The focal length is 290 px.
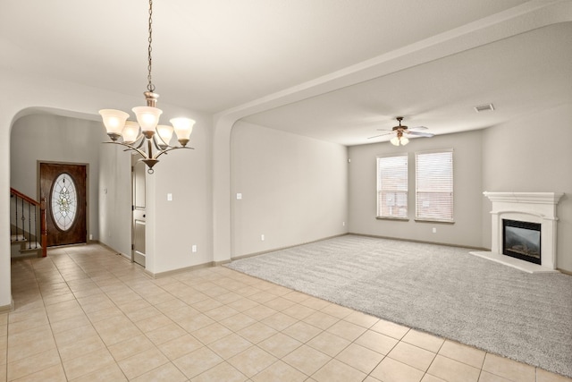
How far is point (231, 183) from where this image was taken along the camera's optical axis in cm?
564

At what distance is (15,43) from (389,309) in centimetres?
471

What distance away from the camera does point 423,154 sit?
7.36 m

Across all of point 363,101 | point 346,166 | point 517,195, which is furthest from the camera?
point 346,166

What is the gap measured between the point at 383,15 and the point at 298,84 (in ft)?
5.27

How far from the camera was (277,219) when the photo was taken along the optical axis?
6.53 metres

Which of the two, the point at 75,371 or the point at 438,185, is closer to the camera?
the point at 75,371

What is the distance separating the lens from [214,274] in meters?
4.75

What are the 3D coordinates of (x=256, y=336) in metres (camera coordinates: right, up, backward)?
(-0.28, -1.40, -2.74)

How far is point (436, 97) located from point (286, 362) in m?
4.16

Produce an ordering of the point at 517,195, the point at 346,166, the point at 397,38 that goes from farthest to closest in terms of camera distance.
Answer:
the point at 346,166, the point at 517,195, the point at 397,38

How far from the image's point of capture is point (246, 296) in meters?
3.77

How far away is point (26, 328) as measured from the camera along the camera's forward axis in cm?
289

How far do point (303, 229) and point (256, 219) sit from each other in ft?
5.26

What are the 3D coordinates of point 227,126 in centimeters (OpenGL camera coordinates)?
(-108, 119, -529)

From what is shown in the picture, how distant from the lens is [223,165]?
5.30 metres

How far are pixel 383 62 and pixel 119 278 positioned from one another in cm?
479

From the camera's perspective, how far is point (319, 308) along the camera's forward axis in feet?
11.2

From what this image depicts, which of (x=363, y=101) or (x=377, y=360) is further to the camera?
(x=363, y=101)

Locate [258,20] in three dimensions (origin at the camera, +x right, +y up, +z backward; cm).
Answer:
(-23, 141, -237)

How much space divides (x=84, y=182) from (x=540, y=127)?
10.2m

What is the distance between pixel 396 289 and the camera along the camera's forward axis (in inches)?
156

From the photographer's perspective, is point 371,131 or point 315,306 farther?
point 371,131
